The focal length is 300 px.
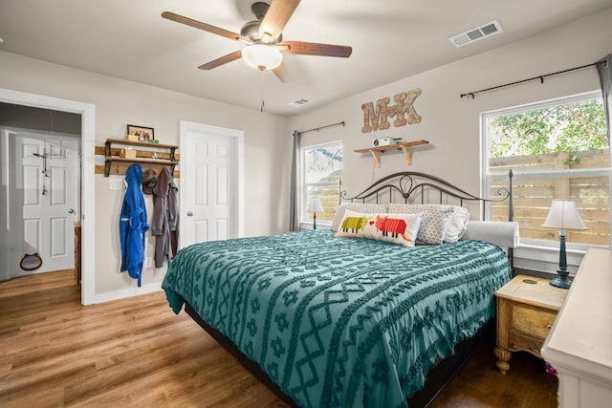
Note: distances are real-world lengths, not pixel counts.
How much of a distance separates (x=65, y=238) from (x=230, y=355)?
422 centimetres

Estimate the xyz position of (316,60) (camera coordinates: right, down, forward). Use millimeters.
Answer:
(109, -1423, 2941)

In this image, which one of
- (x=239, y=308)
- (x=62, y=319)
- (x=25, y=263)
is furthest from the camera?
(x=25, y=263)

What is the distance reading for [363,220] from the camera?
2834mm

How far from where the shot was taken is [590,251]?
5.60 feet

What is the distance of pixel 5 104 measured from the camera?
163 inches

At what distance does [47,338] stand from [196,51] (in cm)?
278

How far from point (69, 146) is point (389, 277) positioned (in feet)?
18.1

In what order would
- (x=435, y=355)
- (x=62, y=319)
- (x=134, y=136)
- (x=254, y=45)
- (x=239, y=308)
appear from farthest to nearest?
(x=134, y=136) → (x=62, y=319) → (x=254, y=45) → (x=239, y=308) → (x=435, y=355)

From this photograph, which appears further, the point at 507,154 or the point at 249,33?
the point at 507,154

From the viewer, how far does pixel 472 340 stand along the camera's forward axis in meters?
1.86

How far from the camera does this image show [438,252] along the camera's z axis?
212 cm

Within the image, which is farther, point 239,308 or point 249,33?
point 249,33

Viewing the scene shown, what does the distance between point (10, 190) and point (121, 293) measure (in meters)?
2.49

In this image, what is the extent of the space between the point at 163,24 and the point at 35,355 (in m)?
2.67

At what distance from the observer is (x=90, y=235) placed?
326 centimetres

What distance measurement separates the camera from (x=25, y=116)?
14.0ft

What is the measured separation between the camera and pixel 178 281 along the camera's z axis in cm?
239

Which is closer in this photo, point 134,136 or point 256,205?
point 134,136

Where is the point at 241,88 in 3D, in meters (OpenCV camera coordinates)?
(-0.80, -1.44, 3.69)

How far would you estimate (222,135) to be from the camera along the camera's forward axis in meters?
4.31

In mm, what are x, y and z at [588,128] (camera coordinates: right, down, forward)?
(2241, -599, 2352)

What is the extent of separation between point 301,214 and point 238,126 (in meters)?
1.68
